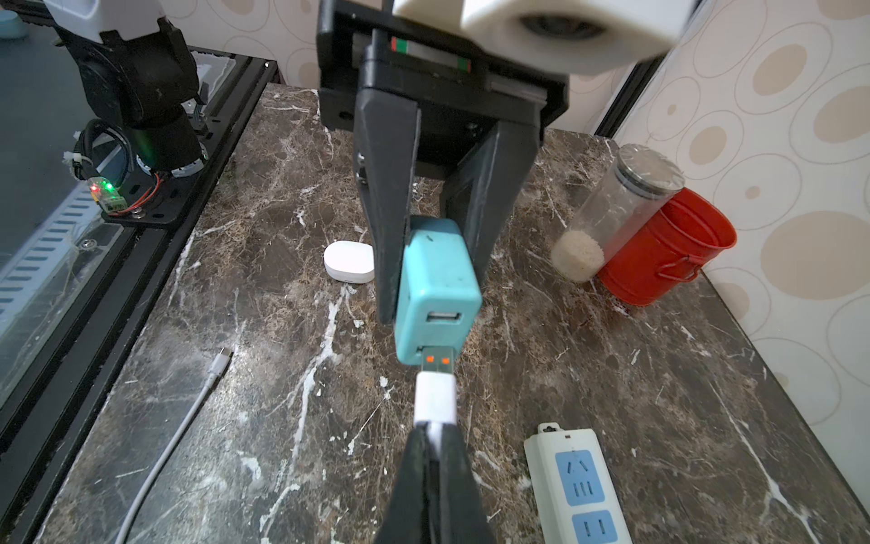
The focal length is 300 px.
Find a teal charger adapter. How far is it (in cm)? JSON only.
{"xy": [439, 289], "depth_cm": 10.0}
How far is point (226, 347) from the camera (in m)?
0.280
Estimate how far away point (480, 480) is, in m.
0.259
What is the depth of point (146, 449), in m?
0.229
